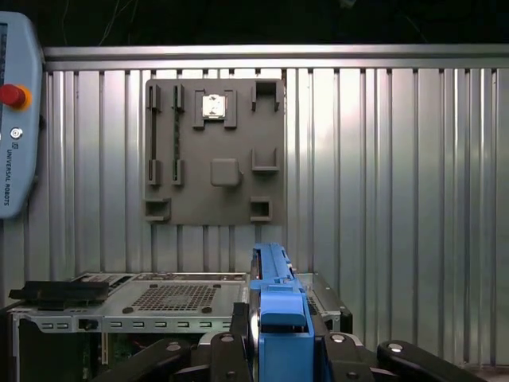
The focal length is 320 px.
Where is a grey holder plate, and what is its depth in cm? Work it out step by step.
Position in the image: (215, 152)
Edges: (215, 79), (215, 225)
Apparent size = 225 - 79 = 146 px
Physical size ≈ 21.8 cm
Depth = focal length × physical size / apparent size = 320 × 21.8 / 146 = 47.8 cm
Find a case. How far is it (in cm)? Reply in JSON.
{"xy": [176, 298], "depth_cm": 35.7}
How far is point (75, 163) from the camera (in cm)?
48.0
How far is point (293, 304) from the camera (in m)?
0.12
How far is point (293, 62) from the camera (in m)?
0.47
